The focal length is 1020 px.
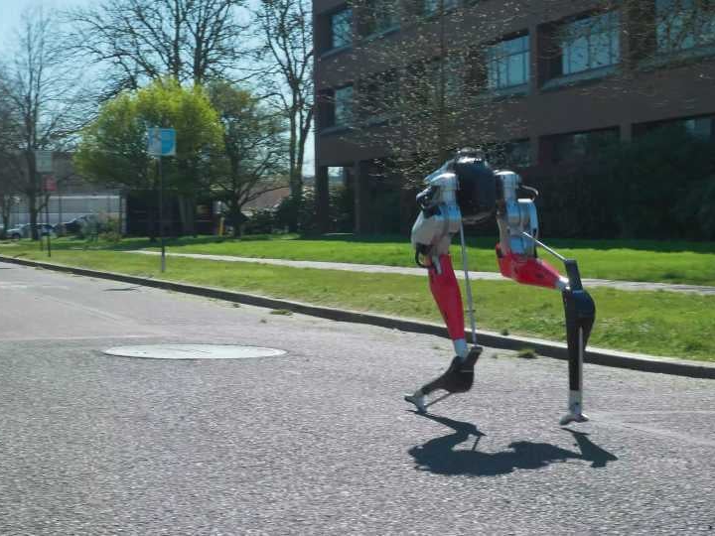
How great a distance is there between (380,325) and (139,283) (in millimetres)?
9263

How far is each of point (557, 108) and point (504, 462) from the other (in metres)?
29.9

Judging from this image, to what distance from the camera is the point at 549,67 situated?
115ft

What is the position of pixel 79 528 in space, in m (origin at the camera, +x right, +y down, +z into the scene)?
(-1.14, 1.07, 4.17)

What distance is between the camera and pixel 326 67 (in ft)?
159

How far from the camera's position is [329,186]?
5258 cm

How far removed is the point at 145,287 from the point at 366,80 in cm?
1126

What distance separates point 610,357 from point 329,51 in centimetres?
4154

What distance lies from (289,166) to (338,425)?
44.0 m

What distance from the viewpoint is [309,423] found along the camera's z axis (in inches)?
242

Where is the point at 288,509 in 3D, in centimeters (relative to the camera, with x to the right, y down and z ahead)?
(-30, 104, 442)

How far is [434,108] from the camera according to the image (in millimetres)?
20016

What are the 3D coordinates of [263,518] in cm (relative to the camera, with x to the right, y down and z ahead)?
(-39, 105, 429)

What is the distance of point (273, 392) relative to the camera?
7189mm

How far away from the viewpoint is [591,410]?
678 centimetres

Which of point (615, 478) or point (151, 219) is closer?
point (615, 478)

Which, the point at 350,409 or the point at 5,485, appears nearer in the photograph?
the point at 5,485

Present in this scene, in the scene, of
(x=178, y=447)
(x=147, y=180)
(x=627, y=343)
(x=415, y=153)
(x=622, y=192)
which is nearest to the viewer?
(x=178, y=447)

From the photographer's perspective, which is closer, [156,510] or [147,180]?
[156,510]

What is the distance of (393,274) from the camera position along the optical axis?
61.3 ft

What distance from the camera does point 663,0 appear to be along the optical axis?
18.2m

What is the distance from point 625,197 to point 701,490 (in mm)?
24299

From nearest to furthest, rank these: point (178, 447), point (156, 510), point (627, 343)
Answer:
point (156, 510) → point (178, 447) → point (627, 343)
